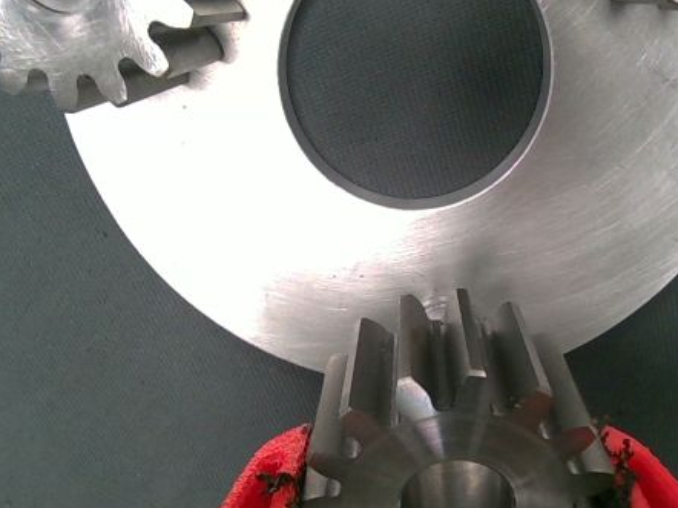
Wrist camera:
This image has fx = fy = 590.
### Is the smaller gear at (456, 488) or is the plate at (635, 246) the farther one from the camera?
The farther one is the plate.

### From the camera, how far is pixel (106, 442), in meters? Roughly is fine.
The depth is 0.16 m.

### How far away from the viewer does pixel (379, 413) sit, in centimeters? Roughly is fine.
8 cm from the camera.

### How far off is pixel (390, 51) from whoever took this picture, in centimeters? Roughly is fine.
About 11 cm.

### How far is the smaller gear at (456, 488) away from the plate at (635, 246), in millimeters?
Roughly 66 mm in a straight line.

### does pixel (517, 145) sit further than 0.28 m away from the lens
No

